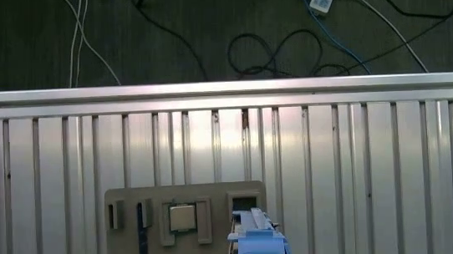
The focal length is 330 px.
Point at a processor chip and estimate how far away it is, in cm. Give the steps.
Location: (180, 217)
Edges: (182, 204), (183, 231)
Size in the image = √((183 − 182)² + (231 − 204)²) = 27 px
Actual size ≈ 3.5 cm
Distance = focal length × actual size ÷ size in the image = 330 × 3.5 ÷ 27 = 42.8 cm
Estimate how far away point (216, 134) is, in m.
0.445
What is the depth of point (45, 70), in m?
1.283
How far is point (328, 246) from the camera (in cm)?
43.9
